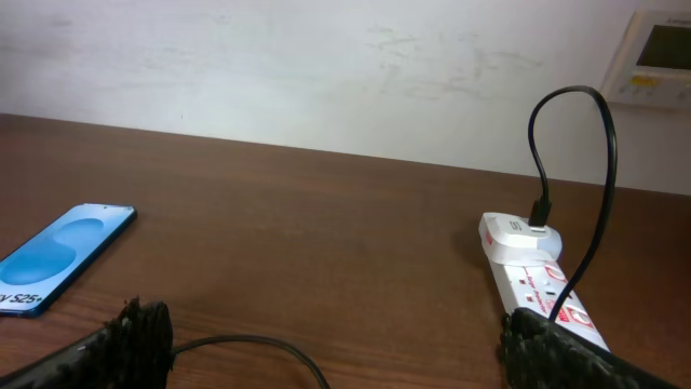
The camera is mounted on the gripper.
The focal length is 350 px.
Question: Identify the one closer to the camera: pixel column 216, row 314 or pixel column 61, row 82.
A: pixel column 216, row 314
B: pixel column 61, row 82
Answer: A

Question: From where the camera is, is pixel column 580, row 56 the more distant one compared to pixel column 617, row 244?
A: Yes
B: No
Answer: A

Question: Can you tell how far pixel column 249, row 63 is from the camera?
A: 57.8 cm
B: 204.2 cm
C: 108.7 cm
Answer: A

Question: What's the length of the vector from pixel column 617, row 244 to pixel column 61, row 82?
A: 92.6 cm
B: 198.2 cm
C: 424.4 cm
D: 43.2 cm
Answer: A

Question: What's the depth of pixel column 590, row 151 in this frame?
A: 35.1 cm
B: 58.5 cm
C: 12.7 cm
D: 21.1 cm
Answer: B

